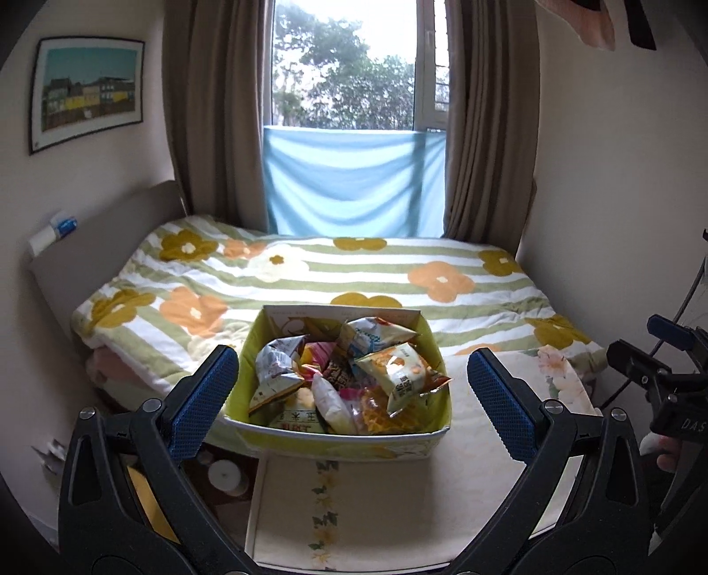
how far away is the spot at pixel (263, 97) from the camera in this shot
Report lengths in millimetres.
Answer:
1227 mm
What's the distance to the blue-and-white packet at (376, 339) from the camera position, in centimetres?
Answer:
45.6 cm
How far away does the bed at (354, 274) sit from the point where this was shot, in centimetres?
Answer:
116.0 cm
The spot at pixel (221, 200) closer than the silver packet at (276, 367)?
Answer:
No
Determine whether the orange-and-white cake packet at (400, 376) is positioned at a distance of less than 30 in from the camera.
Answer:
Yes
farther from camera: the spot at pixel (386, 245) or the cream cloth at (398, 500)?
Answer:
The spot at pixel (386, 245)
